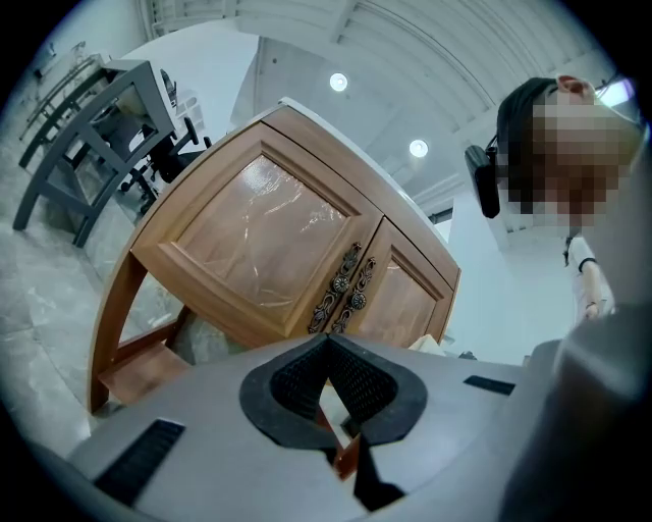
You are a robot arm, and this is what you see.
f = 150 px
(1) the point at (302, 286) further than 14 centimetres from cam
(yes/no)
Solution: Yes
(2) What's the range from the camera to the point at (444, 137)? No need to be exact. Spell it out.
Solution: Two hundred ninety centimetres
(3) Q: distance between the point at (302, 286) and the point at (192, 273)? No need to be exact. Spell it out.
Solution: Fourteen centimetres
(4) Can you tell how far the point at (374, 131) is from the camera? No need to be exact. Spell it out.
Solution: Three hundred sixty-nine centimetres
